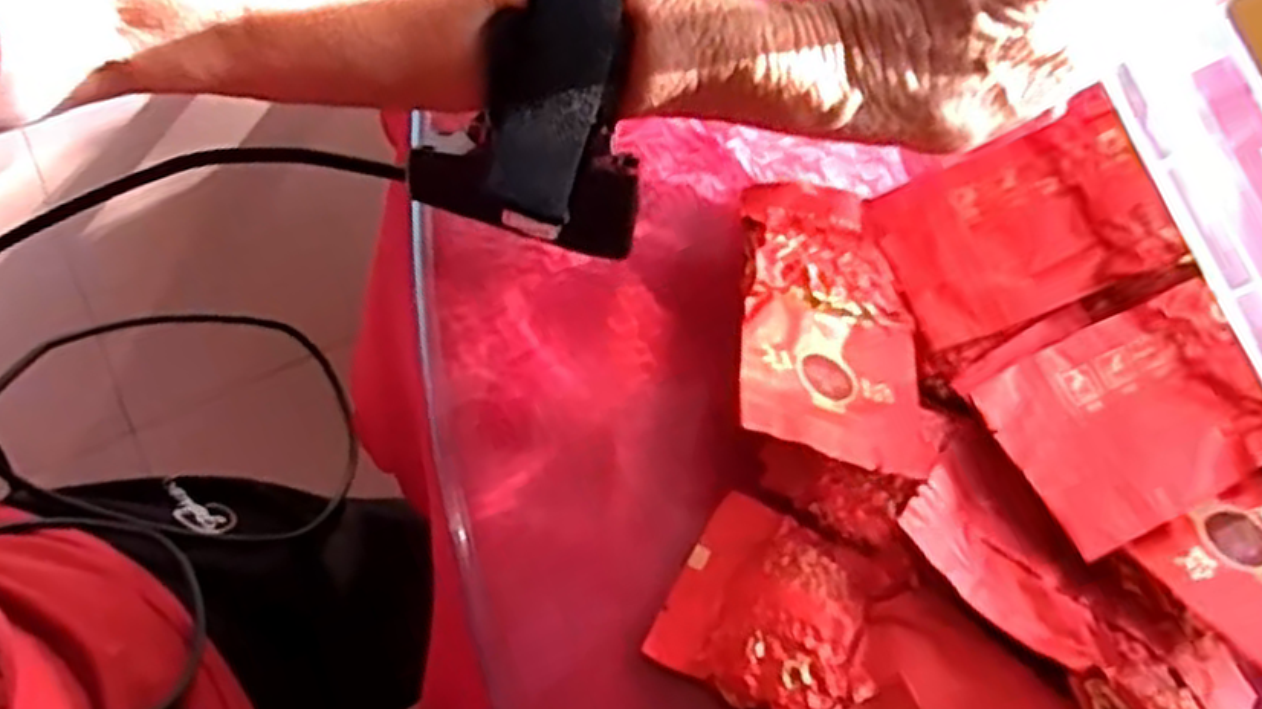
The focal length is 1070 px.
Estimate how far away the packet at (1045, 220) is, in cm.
33.9
